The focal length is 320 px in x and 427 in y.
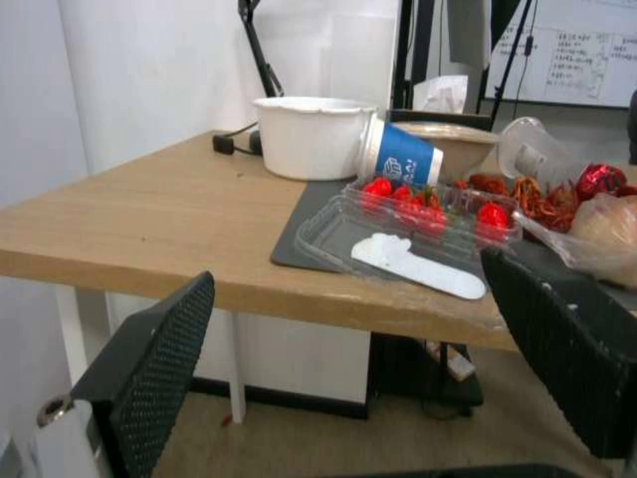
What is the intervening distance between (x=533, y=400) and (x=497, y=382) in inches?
5.09

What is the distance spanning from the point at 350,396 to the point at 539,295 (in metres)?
1.11

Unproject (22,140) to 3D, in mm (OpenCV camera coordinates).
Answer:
(-711, -189, 750)

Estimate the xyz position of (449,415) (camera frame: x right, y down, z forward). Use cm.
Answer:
(47.3, 46.7, 117.4)

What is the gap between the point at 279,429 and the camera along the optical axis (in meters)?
1.09

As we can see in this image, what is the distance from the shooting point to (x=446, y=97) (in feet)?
2.49

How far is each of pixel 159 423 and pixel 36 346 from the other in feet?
3.32

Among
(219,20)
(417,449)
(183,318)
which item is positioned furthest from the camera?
(417,449)

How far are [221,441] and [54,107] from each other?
865 mm

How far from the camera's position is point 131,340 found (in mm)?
79

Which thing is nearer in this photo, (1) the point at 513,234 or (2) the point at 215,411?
(1) the point at 513,234

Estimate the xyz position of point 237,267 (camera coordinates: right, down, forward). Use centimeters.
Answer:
(-7.6, 1.5, 29.5)

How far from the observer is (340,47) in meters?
0.78

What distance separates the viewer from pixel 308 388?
1.13 metres

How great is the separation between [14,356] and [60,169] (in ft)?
1.20

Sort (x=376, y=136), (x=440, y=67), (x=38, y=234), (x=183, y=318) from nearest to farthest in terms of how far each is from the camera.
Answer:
(x=183, y=318) < (x=38, y=234) < (x=376, y=136) < (x=440, y=67)

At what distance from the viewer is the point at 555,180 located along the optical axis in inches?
19.42

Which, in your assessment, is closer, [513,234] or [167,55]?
[513,234]

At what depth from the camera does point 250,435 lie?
1061 millimetres

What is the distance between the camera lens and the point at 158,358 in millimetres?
80

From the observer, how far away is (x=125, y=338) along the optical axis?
0.263 feet

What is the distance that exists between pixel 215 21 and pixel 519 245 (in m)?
0.81

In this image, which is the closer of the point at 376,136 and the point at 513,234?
the point at 513,234
